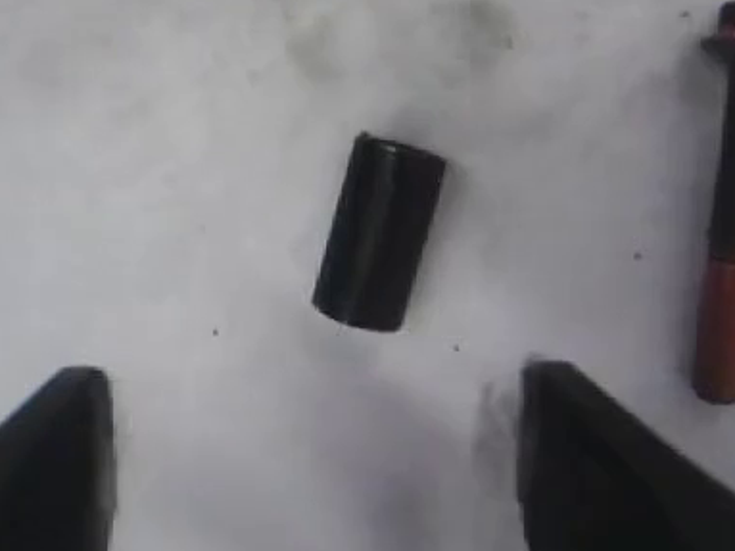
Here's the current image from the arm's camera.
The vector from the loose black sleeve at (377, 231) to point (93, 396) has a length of 76mm.
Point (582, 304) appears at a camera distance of 189mm.
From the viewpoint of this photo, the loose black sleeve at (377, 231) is 172mm away.
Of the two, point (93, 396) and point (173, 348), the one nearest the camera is point (93, 396).
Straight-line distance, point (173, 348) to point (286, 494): 37mm.
